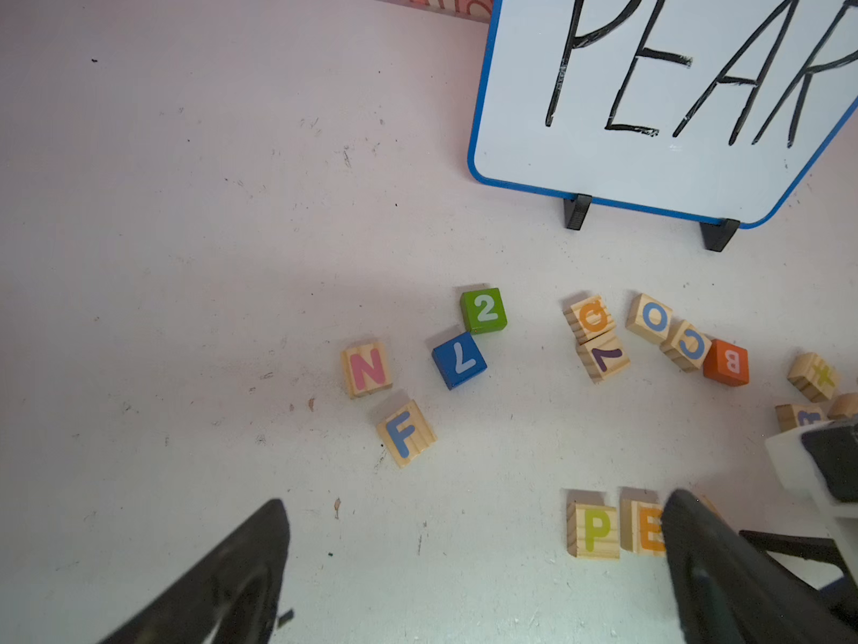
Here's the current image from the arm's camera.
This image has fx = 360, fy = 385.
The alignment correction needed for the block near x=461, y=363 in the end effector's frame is 0.001 metres right and 0.055 metres down.
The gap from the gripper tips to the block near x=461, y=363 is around 0.161 metres.
